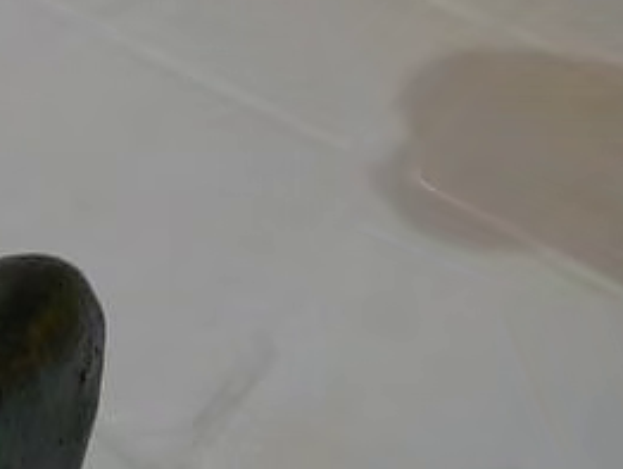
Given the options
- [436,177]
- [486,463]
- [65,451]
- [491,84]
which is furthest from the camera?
[491,84]

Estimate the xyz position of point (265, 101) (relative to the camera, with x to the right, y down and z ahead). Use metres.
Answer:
(-0.013, -0.039, 0.285)

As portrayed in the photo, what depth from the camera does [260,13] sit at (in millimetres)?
330

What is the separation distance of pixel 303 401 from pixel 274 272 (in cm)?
4.0

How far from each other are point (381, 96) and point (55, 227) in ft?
0.38

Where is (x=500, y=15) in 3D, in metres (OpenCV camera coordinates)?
(0.070, -0.081, 0.357)

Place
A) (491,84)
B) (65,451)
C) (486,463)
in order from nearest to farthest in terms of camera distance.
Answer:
(65,451), (486,463), (491,84)

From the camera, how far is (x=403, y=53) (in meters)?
0.32

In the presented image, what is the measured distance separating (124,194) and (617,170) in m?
0.14

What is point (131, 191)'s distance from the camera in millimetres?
241

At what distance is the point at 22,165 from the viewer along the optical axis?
0.800 ft

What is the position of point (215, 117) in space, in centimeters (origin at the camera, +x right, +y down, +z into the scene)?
(-2.7, -3.3, 27.4)

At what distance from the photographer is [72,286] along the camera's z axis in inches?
3.79

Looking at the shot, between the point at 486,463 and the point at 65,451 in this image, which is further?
the point at 486,463

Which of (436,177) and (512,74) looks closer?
(436,177)

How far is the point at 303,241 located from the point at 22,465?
0.16 metres

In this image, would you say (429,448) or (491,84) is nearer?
(429,448)

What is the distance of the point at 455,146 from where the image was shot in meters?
0.28

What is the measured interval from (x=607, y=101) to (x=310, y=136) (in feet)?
0.36

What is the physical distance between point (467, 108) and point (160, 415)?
15.6cm

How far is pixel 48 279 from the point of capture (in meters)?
0.09

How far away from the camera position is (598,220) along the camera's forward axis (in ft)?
0.87

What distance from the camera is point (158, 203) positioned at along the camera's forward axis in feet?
0.79
